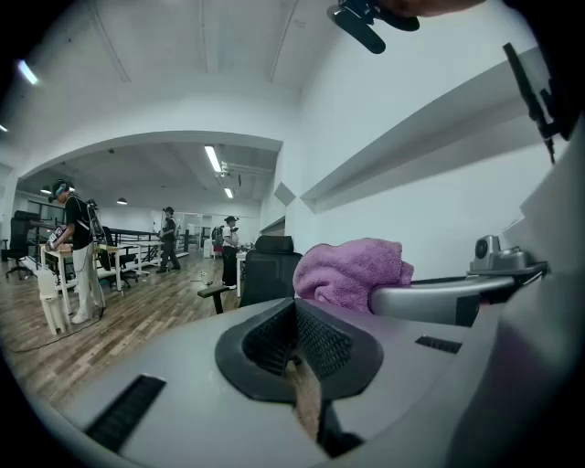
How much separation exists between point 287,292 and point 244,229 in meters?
5.12

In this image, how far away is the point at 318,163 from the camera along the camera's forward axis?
0.93 m

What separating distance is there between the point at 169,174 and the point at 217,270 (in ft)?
12.52

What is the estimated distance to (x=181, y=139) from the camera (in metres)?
1.15

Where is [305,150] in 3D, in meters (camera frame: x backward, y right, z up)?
(-1.176, 0.131, 0.748)

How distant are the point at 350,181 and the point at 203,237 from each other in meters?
6.46

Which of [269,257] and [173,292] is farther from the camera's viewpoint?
[173,292]

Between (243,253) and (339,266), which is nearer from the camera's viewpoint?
(339,266)

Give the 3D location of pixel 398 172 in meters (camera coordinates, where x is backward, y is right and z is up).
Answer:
(-0.501, 0.476, 0.261)

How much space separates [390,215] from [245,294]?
1175 mm

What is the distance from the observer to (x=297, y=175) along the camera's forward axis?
1282mm

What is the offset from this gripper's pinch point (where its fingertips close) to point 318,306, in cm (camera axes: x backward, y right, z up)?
(1.7, 1.2, -0.3)

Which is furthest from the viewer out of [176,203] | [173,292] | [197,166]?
[176,203]

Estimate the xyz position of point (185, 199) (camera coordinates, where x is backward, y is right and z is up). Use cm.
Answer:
(-491.6, -450.8, 130.4)

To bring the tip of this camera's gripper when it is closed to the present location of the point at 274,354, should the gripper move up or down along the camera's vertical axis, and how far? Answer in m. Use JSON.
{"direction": "down", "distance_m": 0.032}

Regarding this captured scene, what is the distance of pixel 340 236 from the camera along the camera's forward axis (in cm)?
91.0

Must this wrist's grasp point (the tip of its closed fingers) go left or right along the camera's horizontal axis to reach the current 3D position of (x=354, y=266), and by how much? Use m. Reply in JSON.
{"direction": "right", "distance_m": 0.042}

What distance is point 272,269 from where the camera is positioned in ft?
3.85

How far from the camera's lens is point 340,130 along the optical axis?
0.68m

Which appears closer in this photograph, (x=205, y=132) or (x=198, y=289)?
(x=205, y=132)

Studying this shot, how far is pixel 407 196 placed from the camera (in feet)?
1.53

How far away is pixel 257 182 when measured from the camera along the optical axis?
4.57 m

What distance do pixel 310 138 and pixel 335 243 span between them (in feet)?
3.08

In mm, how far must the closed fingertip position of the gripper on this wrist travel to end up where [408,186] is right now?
636

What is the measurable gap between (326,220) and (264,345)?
108.0 cm

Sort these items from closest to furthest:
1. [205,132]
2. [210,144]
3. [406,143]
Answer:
1. [406,143]
2. [205,132]
3. [210,144]

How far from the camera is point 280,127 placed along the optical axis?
1345 millimetres
